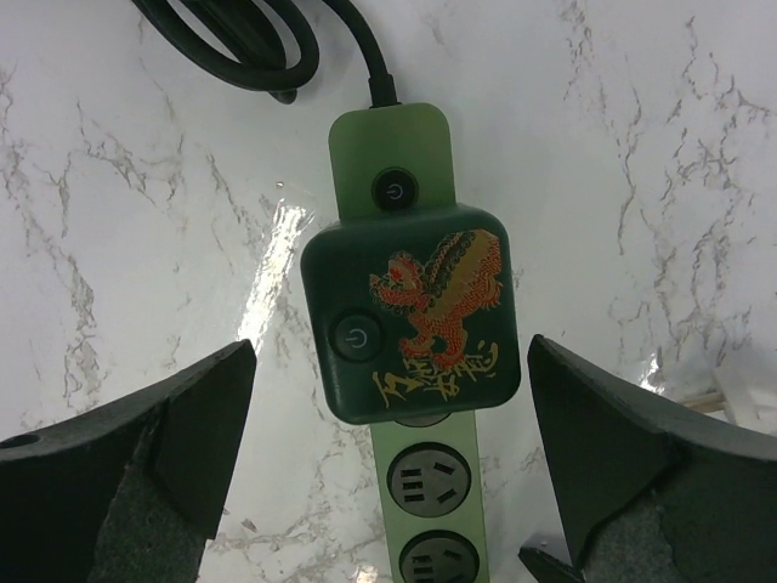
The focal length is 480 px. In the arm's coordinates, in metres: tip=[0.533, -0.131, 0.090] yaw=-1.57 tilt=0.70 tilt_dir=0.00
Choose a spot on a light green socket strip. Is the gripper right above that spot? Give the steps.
Light green socket strip: at (437, 486)
Spot straight below the gripper: (390, 352)
Offset right in the picture ≈ 0.020 m
Offset up in the picture ≈ -0.075 m
Picture right, in the arm's axes = (cos(yaw), sin(yaw)) = (cos(-1.57), sin(-1.57)) = (0.001, -1.000)
Picture up, in the arm's axes = (-sin(yaw), cos(yaw)) = (1.000, 0.001)
Move = offset right · picture right + offset up · picture up = 0.020 · (0.001, -1.000) + (-0.075) · (1.000, 0.001) = (-0.075, -0.020) m
Target = tip + move = (0.533, -0.131) + (-0.075, -0.020) = (0.458, -0.151) m
Distance to move = √((-0.075)² + (-0.020)²) = 0.078 m
Lined up (within 0.02 m)? 0.078 ≥ 0.02, so no
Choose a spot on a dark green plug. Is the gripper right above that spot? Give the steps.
Dark green plug: at (413, 313)
Spot straight below the gripper: (390, 352)
Offset right in the picture ≈ 0.006 m
Offset up in the picture ≈ 0.017 m
Picture right, in the arm's axes = (cos(yaw), sin(yaw)) = (cos(-1.57), sin(-1.57)) = (0.001, -1.000)
Picture up, in the arm's axes = (-sin(yaw), cos(yaw)) = (1.000, 0.001)
Move = offset right · picture right + offset up · picture up = 0.006 · (0.001, -1.000) + 0.017 · (1.000, 0.001) = (0.017, -0.006) m
Target = tip + move = (0.533, -0.131) + (0.017, -0.006) = (0.550, -0.137) m
Distance to move = √(0.017² + (-0.006)²) = 0.018 m
Lined up (within 0.02 m)? 0.018 < 0.02, so yes
